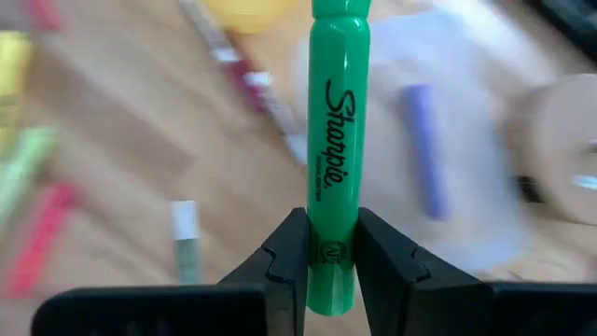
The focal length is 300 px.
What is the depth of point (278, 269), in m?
0.063
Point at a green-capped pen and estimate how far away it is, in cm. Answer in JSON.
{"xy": [35, 144], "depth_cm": 21.6}
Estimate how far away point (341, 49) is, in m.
0.079
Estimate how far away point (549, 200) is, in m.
0.260
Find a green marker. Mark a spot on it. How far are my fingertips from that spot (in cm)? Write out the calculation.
Where the fingertips would meet: at (333, 220), depth: about 10.9 cm
Green marker: at (339, 60), depth: about 8.0 cm
Forward = object depth - fingertip depth = 8.0 - 10.9 = -2.9 cm
Right of the fingertips: about -0.1 cm
Down from the fingertips: about -4.7 cm
Straight-line distance = sqrt(forward^2 + right^2 + down^2) = sqrt((-2.9)^2 + (-0.1)^2 + (-4.7)^2) = 5.5 cm
